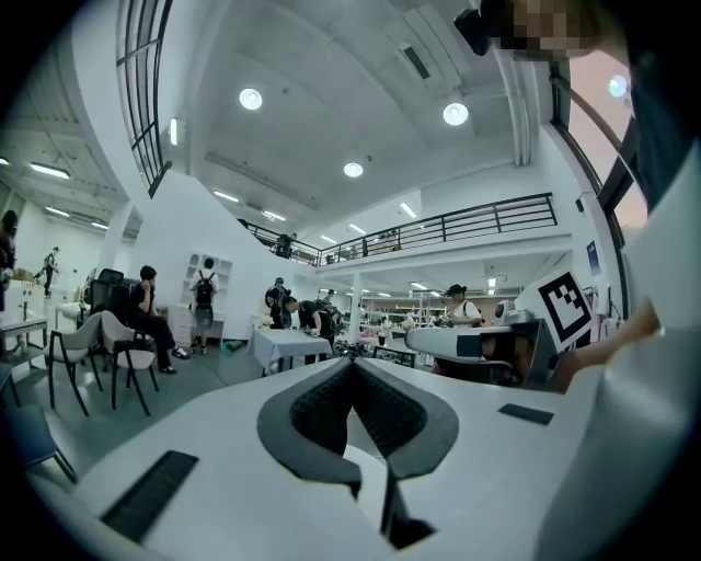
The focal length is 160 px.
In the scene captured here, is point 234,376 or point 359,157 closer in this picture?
point 234,376

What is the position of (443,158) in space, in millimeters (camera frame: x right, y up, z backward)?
(2896, 3541, -4052)

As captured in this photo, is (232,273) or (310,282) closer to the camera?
(232,273)

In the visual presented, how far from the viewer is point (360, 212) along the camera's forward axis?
22.357ft

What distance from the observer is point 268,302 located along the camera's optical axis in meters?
4.242

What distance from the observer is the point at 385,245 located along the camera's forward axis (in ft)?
18.240

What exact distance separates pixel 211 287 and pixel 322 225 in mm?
6676

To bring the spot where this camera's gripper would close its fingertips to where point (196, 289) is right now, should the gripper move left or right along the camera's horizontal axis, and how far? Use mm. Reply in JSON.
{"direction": "left", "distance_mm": 2773}

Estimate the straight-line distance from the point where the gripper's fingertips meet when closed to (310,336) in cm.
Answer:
226.6

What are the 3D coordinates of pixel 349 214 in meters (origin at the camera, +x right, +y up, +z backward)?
(0.072, 2.709, -7.255)

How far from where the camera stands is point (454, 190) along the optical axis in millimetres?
3934

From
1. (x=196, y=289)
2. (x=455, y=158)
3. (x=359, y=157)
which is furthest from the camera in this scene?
(x=359, y=157)

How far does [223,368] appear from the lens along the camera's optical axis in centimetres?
209.2

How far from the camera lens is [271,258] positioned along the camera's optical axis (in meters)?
4.630

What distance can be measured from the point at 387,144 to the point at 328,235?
6.449 meters

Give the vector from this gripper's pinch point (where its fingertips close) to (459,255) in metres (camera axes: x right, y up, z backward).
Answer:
(2.610, 0.478, -3.357)

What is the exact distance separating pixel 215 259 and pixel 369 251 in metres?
4.799

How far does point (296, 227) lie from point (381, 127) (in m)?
7.515

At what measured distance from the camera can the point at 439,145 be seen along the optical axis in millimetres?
3949

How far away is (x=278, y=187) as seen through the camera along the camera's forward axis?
6.616 m

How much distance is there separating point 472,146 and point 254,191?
8.743 meters

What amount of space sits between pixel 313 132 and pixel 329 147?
725 millimetres

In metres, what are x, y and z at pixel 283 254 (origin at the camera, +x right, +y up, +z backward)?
(-2.758, 0.810, -6.712)

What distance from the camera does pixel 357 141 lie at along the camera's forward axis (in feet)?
14.331

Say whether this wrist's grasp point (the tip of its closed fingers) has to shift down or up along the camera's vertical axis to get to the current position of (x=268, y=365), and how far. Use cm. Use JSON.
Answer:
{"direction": "down", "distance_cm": 89.6}

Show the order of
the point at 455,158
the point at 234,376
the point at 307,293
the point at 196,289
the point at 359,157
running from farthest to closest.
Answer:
1. the point at 307,293
2. the point at 359,157
3. the point at 455,158
4. the point at 196,289
5. the point at 234,376

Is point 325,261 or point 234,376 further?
point 325,261
